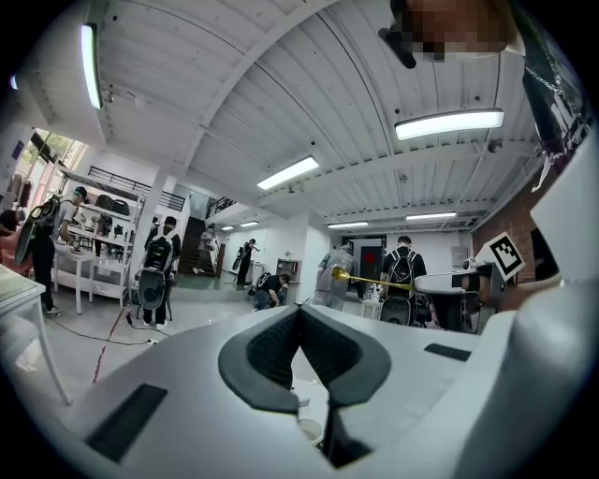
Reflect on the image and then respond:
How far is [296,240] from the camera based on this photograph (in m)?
4.245

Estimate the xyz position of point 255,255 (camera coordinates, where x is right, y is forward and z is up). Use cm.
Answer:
(-155.8, 518.8, -68.4)

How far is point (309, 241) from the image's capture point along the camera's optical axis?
415.9 centimetres

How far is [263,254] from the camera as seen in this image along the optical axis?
4955 millimetres

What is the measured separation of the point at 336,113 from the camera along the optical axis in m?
1.308

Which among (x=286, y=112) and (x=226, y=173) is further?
(x=226, y=173)

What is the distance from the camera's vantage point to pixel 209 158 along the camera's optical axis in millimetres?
2271

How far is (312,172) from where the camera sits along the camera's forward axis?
2513mm

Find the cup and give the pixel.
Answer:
(309, 429)

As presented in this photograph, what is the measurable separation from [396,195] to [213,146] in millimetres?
3786

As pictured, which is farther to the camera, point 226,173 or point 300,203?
point 300,203

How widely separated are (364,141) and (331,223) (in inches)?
117.91

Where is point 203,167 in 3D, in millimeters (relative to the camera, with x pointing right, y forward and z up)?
(-2030, 2550, 1521)

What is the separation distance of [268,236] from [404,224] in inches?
185.04

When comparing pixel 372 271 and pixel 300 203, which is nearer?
pixel 300 203

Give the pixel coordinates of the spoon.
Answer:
(341, 274)

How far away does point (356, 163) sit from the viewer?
82.26 inches

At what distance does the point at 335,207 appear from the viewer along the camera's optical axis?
12.610 ft

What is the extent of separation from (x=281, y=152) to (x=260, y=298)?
2907 millimetres
